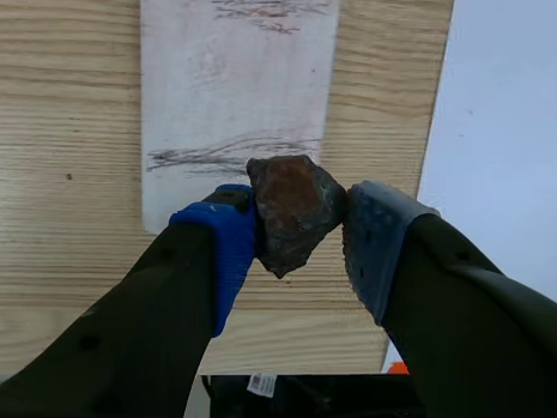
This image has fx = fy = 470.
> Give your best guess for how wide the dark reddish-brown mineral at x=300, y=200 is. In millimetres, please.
24 millimetres or so.
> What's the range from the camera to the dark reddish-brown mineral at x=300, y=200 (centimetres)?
Looks like 12.4 centimetres.
